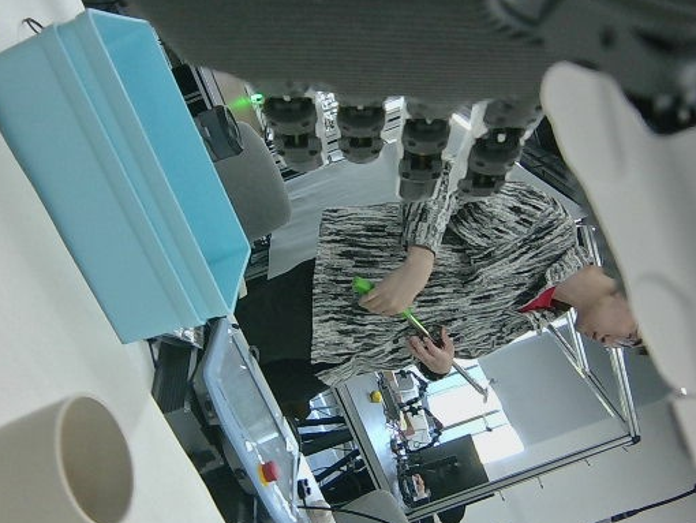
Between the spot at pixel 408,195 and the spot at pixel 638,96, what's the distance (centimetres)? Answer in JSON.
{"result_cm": 15.8}
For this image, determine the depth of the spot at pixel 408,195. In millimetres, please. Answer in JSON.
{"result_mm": 229}
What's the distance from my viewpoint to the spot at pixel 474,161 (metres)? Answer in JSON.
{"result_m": 0.190}
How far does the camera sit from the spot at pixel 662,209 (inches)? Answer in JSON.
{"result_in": 2.9}
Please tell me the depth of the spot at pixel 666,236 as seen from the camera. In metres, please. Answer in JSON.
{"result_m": 0.075}
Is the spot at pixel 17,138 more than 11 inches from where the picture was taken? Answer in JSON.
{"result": true}
